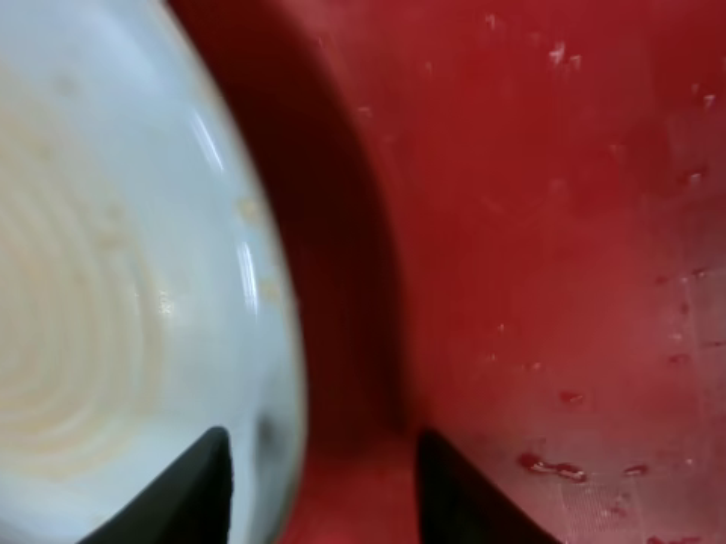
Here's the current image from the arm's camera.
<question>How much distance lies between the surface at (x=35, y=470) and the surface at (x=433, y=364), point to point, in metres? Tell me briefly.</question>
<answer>I get 0.111 meters.</answer>
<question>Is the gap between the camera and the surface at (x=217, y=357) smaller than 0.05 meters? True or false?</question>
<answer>false</answer>
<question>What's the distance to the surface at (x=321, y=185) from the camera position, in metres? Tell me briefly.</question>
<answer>0.086 meters or so.</answer>
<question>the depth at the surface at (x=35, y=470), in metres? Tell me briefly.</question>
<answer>I'd estimate 0.124 meters.</answer>
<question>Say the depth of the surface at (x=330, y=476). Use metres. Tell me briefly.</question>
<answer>Approximately 0.110 meters.</answer>
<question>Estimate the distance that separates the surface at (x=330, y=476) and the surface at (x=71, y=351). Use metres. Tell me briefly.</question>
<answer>It's about 0.066 meters.</answer>
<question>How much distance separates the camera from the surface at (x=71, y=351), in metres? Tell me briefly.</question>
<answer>Looks like 0.108 meters.</answer>
